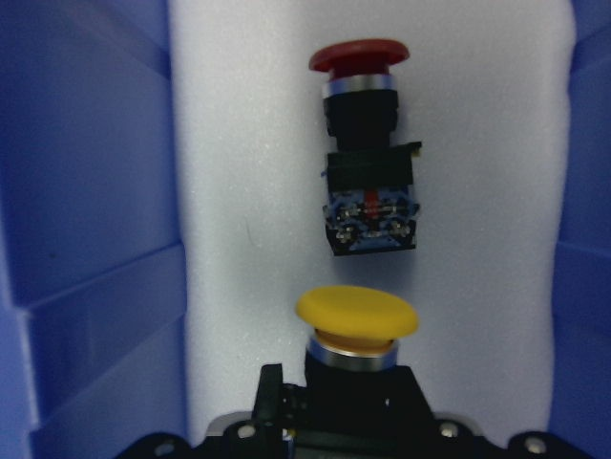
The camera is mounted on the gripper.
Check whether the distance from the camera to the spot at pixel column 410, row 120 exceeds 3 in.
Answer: Yep.
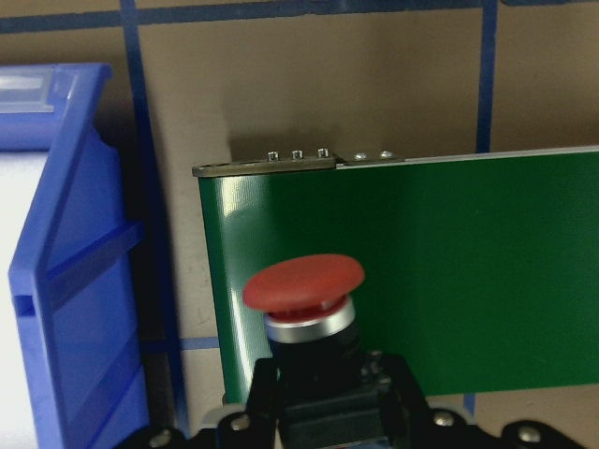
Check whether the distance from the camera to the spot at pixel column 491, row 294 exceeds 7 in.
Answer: Yep.
